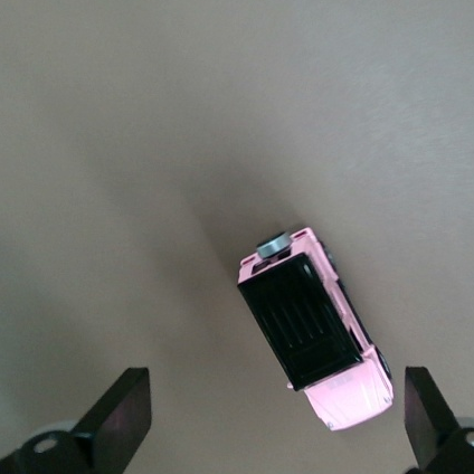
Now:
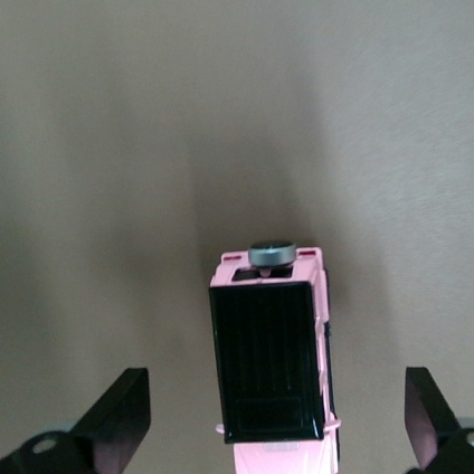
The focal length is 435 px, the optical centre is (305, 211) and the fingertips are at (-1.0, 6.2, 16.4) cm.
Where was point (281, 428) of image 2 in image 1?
[329, 364]
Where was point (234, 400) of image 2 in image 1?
[287, 357]
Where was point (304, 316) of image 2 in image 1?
[313, 279]
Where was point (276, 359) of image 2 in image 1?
[305, 316]
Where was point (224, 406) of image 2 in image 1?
[283, 364]
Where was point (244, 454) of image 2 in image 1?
[315, 396]
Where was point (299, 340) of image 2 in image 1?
[315, 297]
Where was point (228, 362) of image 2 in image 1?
[273, 332]
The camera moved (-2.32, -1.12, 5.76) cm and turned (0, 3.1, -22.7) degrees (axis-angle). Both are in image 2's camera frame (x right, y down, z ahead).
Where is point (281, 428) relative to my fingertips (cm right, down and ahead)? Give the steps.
Same point in image 1: (329, 364)
Lens distortion: small
With the camera's turn undone = (329, 364) rotated by (0, -3.1, 22.7) degrees = (245, 357)
Shift in y = 357 - 428 = -71 px
Pixels from centre = 357 - 211 = 146 px
Depth = (focal length × move down - pixels from centre × move ahead) / shift = (435 × (-1.12) - 146 × 5.76) / (-71) = (-487.2 - 840.96) / (-71) = -1328.16 / (-71) = 18.7 cm
Right of the camera = (x - centre x) × depth / focal length = (281 - 305) × 18.7 / 435 = -1.0 cm
Down from the camera = (y - centre y) × depth / focal length = (428 - 211) × 18.7 / 435 = 9.3 cm
From the fingertips = (right, down, depth) - fingertips = (-1.0, 9.3, 18.7) - (-1.0, 6.2, 16.4) = (0.0, 3.1, 2.3) cm
Between the fingers? no
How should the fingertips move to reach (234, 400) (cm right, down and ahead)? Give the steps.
Same point in image 1: (287, 357)
Lens distortion: small
With the camera's turn undone = (287, 357) rotated by (0, -3.1, 22.7) degrees = (208, 335)
Shift in y = 335 - 400 = -65 px
Pixels from centre = 335 - 211 = 124 px
Depth = (focal length × move down - pixels from centre × move ahead) / shift = (435 × (-1.12) - 124 × 5.76) / (-65) = (-487.2 - 714.24) / (-65) = -1201.44 / (-65) = 18.5 cm
Right of the camera = (x - centre x) × depth / focal length = (234 - 305) × 18.5 / 435 = -3.0 cm
Down from the camera = (y - centre y) × depth / focal length = (400 - 211) × 18.5 / 435 = 8.0 cm
From the fingertips = (right, down, depth) - fingertips = (-3.0, 8.0, 18.5) - (-1.0, 6.2, 16.4) = (-2.0, 1.8, 2.1) cm
Between the fingers? no
